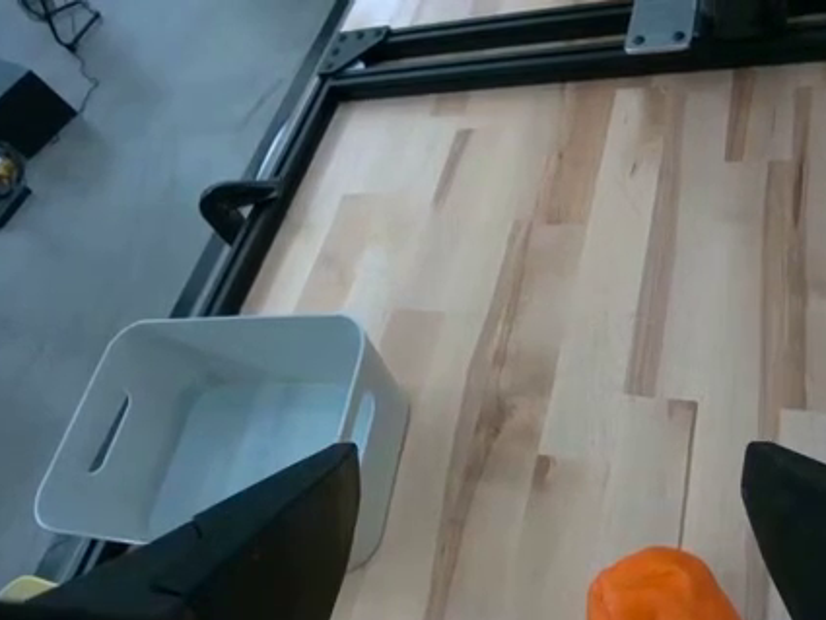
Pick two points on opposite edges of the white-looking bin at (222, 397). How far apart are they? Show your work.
Actual size ~ 21.0 cm
Opposite edges: (76, 412), (399, 446)
Apparent size = sqrt((399 - 76)**2 + (446 - 412)**2) = 325 px
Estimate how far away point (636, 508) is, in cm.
34.3
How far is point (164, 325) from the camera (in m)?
0.428
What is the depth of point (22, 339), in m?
2.060
